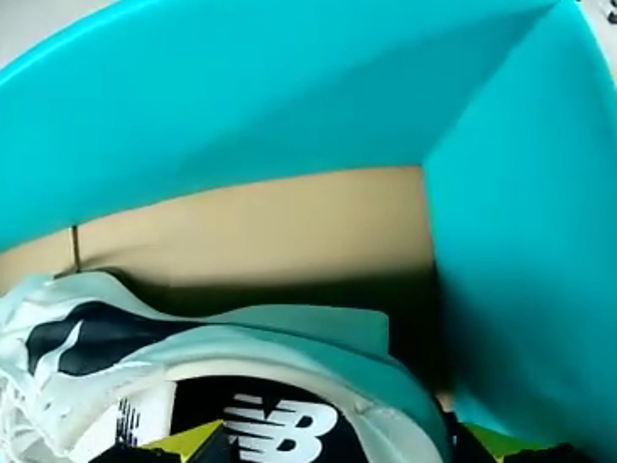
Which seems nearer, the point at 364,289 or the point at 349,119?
the point at 349,119

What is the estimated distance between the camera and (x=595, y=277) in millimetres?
63

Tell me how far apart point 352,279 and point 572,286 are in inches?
4.61

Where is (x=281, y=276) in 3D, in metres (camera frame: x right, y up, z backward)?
(-0.014, -0.023, -0.181)

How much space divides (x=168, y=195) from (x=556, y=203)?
0.174 metres

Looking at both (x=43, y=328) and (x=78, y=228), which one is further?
(x=78, y=228)

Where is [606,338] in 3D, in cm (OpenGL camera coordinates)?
(6.9, -2.2, -5.8)

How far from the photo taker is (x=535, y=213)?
87mm

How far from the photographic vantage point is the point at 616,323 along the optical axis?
0.055 meters

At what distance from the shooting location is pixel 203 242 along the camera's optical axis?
0.604 feet

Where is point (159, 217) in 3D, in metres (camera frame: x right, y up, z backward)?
(-0.083, 0.011, -0.187)

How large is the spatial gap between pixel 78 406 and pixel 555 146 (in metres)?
0.150

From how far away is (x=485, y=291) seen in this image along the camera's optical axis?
12.5 centimetres

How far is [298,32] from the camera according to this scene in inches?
2.99

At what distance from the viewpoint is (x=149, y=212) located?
0.188 meters

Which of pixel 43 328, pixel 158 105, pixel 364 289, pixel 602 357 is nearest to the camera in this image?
pixel 602 357

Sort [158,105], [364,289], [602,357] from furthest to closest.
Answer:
1. [364,289]
2. [158,105]
3. [602,357]

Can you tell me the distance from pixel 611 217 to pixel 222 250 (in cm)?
16.8

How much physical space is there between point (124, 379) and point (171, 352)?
0.017 metres

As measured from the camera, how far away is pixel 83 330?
0.383 ft

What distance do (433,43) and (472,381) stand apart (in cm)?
13.9

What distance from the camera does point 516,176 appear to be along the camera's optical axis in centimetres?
9.5

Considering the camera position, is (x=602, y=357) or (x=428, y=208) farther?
(x=428, y=208)
